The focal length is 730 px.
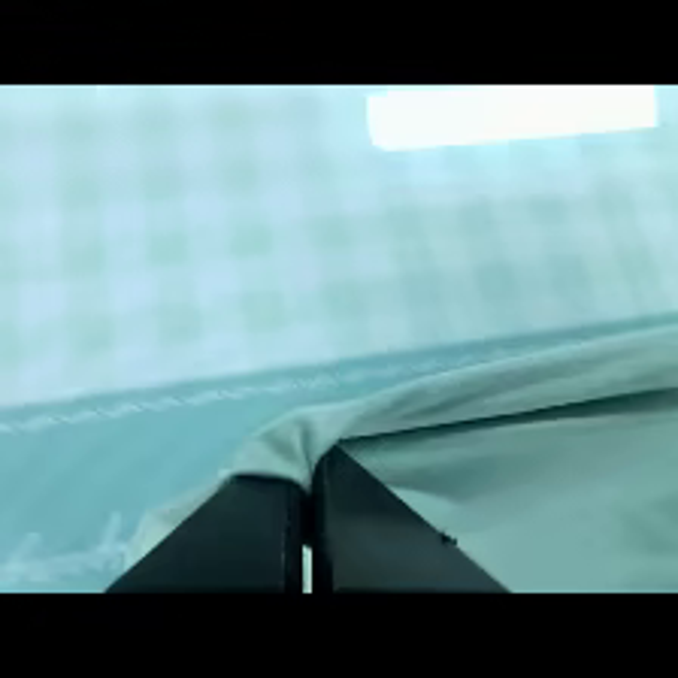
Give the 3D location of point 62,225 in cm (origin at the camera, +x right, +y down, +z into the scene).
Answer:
(-23.1, -11.4, 66.3)

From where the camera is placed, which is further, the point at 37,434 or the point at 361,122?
the point at 361,122

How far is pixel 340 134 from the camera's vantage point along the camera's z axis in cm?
74.0

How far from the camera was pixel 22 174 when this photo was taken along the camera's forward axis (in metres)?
0.68

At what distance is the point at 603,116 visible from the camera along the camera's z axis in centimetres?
78.6

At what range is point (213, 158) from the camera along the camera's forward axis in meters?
0.71

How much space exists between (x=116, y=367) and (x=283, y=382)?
0.468ft

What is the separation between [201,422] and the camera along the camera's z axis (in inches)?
24.13

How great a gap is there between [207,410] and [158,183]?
0.23 meters

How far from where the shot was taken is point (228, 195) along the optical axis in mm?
697

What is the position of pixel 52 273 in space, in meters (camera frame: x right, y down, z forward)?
(-0.233, -0.068, 0.644)

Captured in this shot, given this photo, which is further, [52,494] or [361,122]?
[361,122]

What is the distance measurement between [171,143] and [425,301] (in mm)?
291

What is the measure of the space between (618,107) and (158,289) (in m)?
0.53

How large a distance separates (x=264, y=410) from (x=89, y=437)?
14.6 centimetres

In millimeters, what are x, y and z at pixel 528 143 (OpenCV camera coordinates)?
(223, -218, 763)

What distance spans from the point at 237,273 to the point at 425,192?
21.0 cm

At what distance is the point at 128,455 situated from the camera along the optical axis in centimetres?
59.4

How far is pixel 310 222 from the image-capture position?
0.70 meters

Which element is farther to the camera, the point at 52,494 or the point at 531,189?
the point at 531,189

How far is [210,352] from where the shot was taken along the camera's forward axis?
63.6 centimetres
